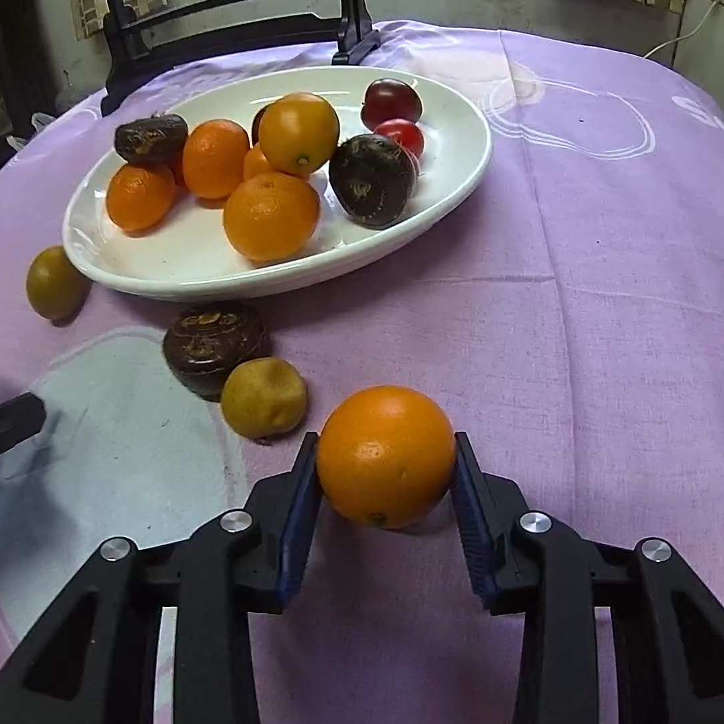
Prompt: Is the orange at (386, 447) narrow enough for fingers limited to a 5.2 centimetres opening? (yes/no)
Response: yes

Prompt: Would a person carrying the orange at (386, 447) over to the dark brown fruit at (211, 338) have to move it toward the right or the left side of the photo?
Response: left

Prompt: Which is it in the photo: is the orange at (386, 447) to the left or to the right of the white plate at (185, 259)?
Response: right

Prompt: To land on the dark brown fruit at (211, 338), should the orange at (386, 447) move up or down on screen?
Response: up

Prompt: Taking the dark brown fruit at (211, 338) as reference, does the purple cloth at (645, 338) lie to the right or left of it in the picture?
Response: right

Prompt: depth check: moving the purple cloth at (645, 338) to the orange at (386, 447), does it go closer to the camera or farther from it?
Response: closer

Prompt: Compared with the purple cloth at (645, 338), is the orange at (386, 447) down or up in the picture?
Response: down

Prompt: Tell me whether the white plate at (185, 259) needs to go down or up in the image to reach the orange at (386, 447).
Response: down

